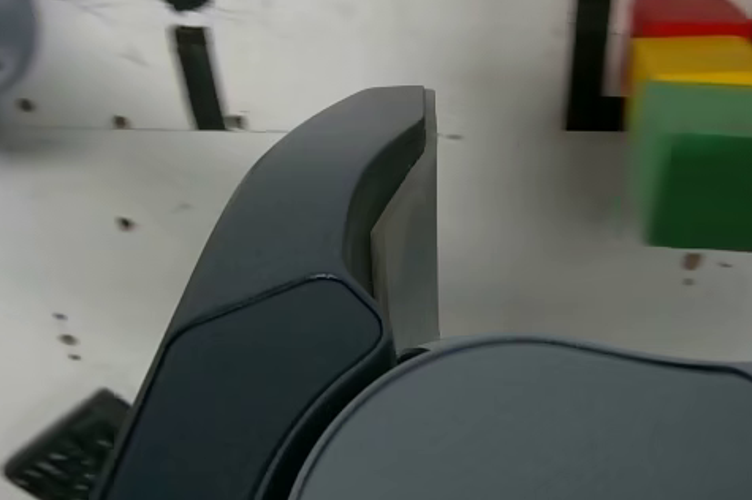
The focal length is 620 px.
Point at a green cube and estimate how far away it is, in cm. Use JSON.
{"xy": [719, 151], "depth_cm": 17.1}
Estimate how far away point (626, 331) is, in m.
0.36
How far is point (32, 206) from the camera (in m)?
0.35
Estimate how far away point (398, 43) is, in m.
0.29
